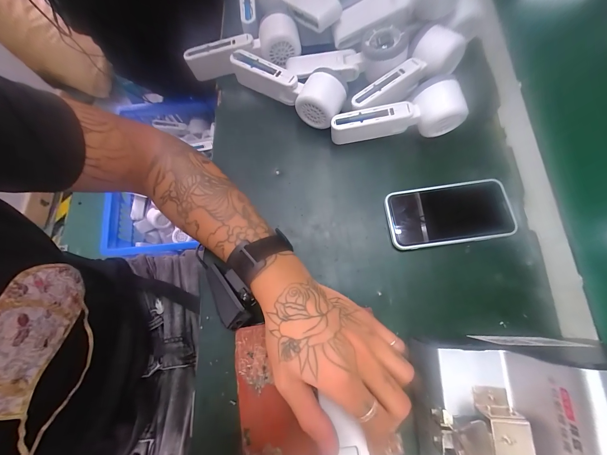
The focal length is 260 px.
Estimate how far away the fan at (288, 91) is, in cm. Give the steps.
Edge pixels: (236, 50), (339, 112)
Actual size: about 16.9 cm
Size in pixels = sqrt((339 - 236)^2 + (112 - 50)^2) = 120 px
Depth = focal length * actual size / size in pixels = 260 * 16.9 / 120 = 36.6 cm
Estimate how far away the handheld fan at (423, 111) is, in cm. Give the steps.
Edge pixels: (334, 143), (463, 94)
Actual size: about 18.0 cm
Size in pixels = sqrt((463 - 334)^2 + (143 - 94)^2) = 138 px
Depth = focal length * actual size / size in pixels = 260 * 18.0 / 138 = 33.9 cm
